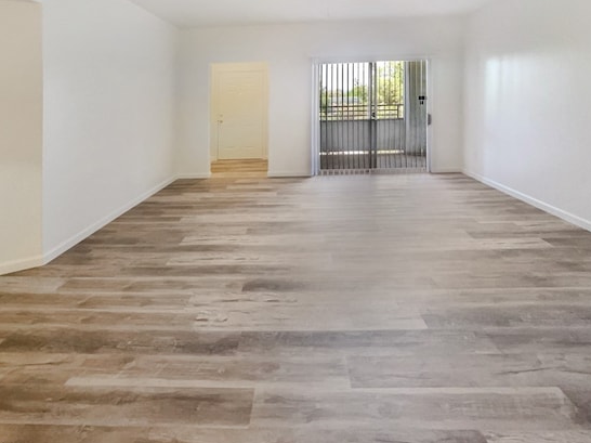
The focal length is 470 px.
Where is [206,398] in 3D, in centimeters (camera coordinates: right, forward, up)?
(-36, 188, -70)

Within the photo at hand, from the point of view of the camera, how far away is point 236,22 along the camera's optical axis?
24.4 feet

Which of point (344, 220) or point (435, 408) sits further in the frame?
point (344, 220)

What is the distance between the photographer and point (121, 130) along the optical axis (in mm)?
5397

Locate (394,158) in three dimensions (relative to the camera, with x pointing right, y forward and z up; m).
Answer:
(1.98, 9.32, 1.26)

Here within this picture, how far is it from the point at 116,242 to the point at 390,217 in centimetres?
280

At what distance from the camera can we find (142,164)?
6285 millimetres

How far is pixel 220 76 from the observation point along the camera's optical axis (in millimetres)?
10858

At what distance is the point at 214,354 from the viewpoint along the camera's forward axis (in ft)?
7.34

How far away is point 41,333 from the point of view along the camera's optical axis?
2.47 metres

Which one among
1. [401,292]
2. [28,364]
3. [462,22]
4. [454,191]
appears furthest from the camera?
[462,22]

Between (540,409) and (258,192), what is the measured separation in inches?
212

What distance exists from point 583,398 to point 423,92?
7401 millimetres

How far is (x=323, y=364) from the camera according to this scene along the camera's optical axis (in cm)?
214

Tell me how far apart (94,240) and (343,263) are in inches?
92.6

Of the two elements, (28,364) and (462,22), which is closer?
(28,364)

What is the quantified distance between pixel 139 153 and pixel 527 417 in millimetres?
5523

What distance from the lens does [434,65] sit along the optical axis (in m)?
7.93

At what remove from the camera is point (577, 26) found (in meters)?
4.39

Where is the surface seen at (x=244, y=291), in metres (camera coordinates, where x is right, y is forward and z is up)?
(-0.33, 3.04, -0.46)

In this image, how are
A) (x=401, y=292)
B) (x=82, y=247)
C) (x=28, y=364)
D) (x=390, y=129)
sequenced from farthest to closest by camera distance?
(x=390, y=129), (x=82, y=247), (x=401, y=292), (x=28, y=364)

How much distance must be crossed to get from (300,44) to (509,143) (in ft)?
12.6

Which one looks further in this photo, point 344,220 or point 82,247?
point 344,220
